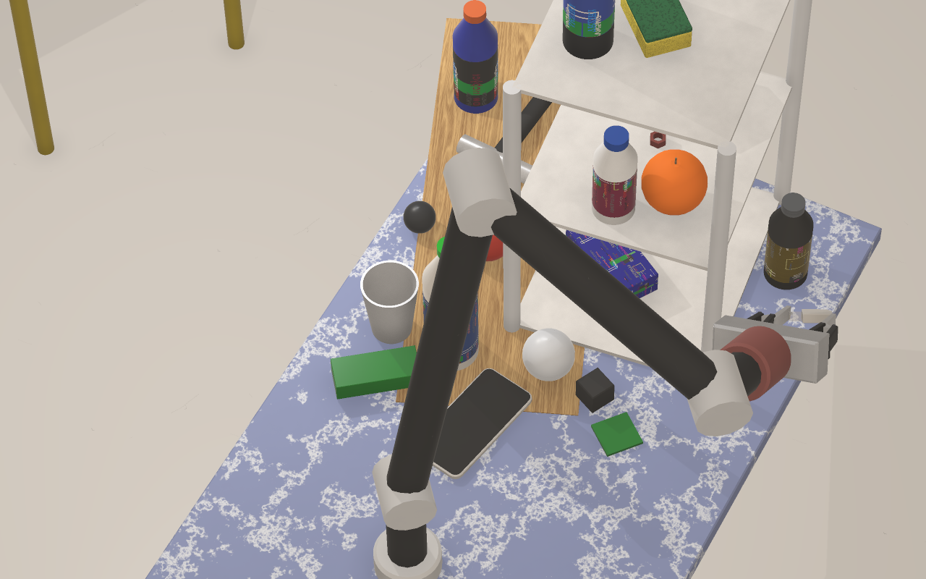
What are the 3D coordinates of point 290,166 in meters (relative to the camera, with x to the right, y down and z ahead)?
(-0.285, -0.202, 5.352)

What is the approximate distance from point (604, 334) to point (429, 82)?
4.552 ft

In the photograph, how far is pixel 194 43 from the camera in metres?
5.511

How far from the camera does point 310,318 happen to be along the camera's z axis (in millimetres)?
5172

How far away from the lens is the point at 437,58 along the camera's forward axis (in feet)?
17.991

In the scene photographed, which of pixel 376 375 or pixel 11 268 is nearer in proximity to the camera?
pixel 376 375

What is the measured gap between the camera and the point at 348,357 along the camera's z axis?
410.6cm

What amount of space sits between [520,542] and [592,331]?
32.3cm

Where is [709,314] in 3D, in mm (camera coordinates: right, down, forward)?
(301, 31, 3969)

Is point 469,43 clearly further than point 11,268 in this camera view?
No

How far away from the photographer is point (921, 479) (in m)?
4.980

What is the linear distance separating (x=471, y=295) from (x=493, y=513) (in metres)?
0.572

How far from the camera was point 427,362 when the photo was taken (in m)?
3.590

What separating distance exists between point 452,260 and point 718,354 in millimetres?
302

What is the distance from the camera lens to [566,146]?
158.47 inches

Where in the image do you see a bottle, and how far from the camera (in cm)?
[614, 177], 387.7 cm

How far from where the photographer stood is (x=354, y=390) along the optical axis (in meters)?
4.091

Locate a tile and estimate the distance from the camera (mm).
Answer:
[616, 434], 4061 mm

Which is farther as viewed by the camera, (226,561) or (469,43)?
(469,43)
